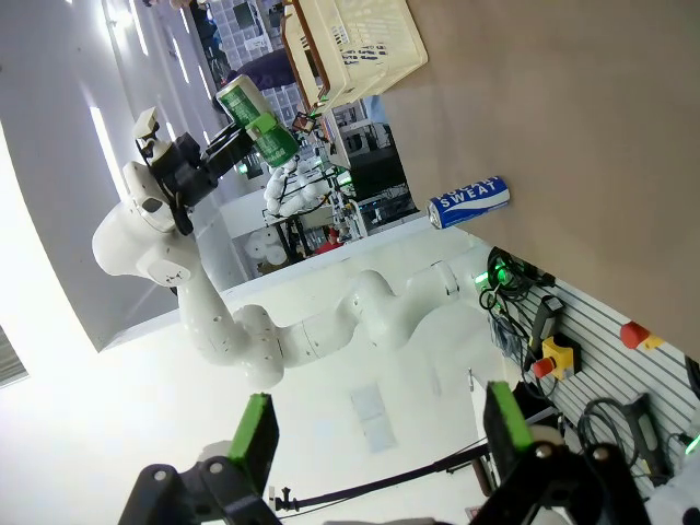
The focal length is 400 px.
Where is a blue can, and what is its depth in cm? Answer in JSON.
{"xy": [468, 202], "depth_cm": 59.9}
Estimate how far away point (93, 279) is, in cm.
213.0
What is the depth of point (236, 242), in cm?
570.8
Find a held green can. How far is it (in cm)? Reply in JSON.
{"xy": [257, 119], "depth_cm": 48.6}
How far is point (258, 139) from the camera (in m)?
0.50
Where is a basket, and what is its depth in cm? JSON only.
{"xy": [361, 49], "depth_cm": 63.8}
